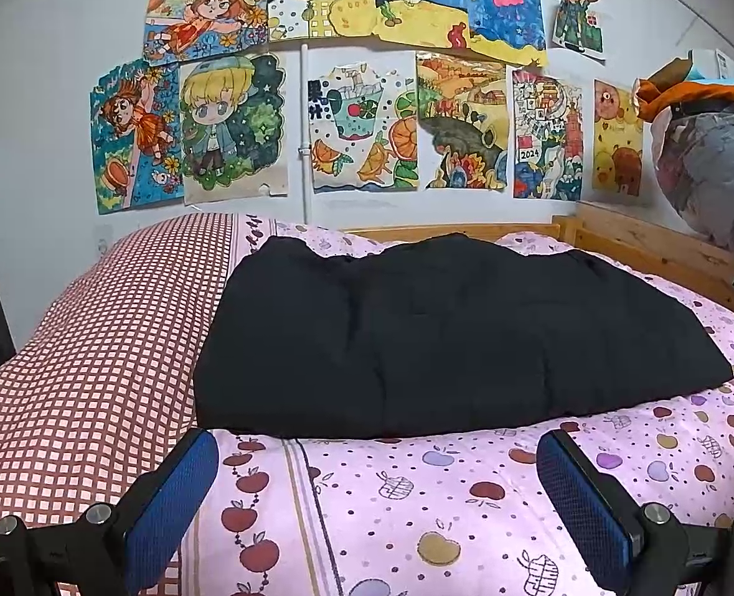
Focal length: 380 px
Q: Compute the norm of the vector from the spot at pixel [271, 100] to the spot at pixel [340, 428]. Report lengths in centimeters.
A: approximately 79.1 cm
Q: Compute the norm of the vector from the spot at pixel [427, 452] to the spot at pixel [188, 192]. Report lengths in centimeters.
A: approximately 82.4 cm
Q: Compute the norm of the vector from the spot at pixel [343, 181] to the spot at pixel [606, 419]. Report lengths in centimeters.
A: approximately 77.3 cm
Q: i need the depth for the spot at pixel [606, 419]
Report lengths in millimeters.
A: approximately 252 mm
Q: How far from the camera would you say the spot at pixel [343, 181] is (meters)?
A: approximately 0.885 m
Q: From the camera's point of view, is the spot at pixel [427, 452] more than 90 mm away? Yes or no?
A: yes
